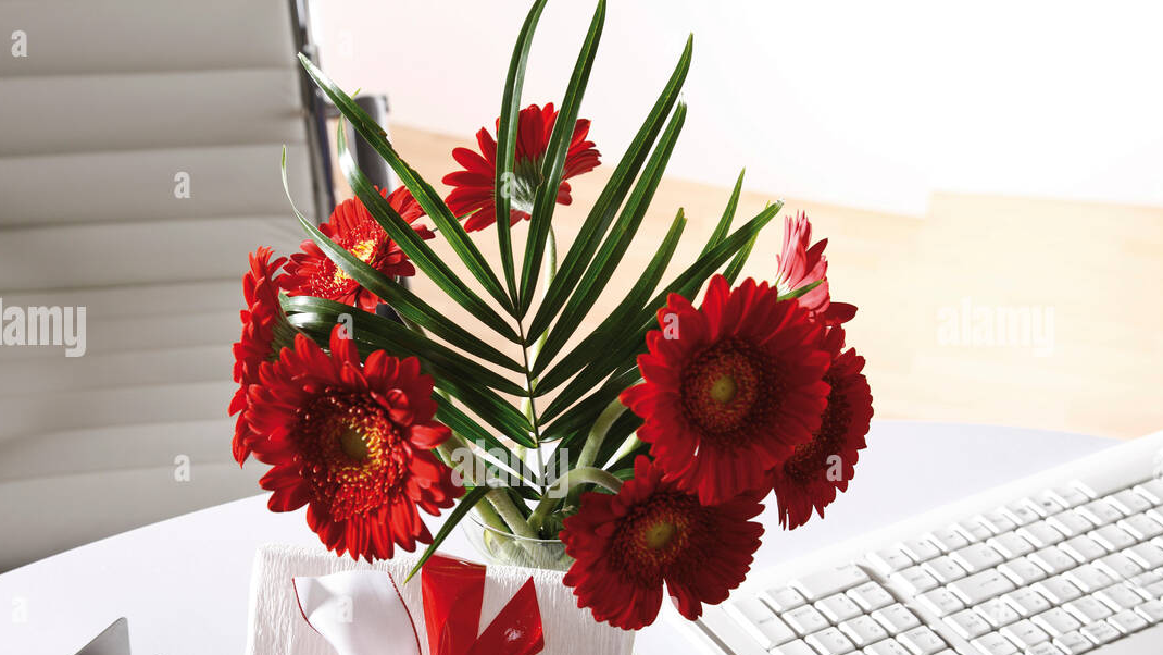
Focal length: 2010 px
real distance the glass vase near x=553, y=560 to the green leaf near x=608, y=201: 0.17 meters
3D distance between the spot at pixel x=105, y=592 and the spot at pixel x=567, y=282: 0.37 meters
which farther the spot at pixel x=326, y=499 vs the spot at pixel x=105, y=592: the spot at pixel x=105, y=592
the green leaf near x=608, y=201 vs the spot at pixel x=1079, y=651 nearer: the green leaf near x=608, y=201
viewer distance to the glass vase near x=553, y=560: 0.93 meters
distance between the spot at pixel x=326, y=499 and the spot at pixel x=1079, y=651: 0.43 meters
